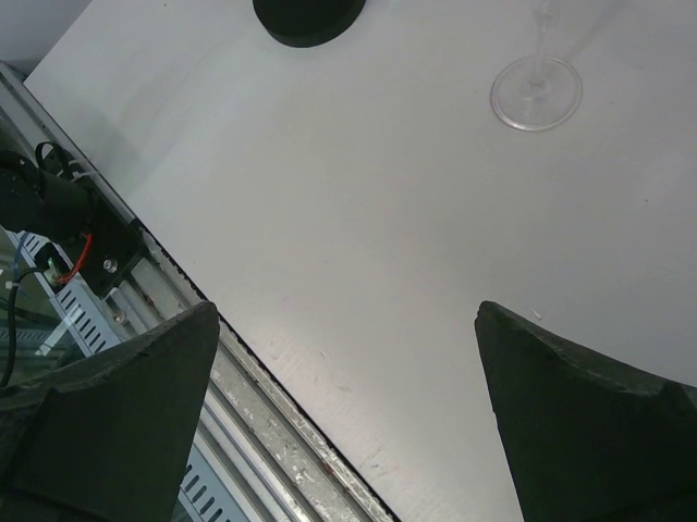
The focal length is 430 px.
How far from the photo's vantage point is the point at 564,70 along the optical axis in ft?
1.130

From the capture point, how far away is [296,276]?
371mm

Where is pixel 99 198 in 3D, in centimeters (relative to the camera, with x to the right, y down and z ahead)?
(-26.6, -6.6, 44.5)

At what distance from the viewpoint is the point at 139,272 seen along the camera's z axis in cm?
42.4

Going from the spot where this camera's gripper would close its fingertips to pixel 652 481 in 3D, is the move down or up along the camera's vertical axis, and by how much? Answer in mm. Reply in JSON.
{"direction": "down", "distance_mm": 17}

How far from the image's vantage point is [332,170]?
1.264 ft

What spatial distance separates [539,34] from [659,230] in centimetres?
18.9

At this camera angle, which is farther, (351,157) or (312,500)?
(351,157)

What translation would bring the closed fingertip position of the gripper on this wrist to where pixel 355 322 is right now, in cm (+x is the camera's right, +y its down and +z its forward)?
(0.5, 3.3, 19.7)

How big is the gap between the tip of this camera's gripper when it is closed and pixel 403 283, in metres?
0.198

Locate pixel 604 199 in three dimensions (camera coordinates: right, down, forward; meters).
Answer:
(0.188, -0.046, 0.313)

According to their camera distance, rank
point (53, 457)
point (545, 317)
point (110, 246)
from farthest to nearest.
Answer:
point (110, 246), point (545, 317), point (53, 457)

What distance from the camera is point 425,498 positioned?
30.1cm

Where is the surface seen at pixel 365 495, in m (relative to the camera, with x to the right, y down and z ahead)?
(0.010, 0.174, 0.313)

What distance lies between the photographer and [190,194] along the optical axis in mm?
427

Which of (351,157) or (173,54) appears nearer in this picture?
(351,157)

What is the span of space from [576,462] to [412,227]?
27.5 cm

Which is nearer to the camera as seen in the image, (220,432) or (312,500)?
(312,500)

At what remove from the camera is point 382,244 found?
35.5 cm

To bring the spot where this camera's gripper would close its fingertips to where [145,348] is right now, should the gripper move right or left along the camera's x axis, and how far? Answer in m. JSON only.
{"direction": "left", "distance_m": 0.046}

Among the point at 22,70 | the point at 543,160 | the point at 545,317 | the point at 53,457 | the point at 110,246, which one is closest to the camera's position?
the point at 53,457

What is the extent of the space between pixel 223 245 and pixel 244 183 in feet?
0.208

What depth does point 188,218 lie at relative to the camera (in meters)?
0.420

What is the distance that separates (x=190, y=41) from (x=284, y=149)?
0.199m

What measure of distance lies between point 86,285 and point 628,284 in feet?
1.614

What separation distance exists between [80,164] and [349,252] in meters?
0.343

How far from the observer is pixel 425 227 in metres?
0.348
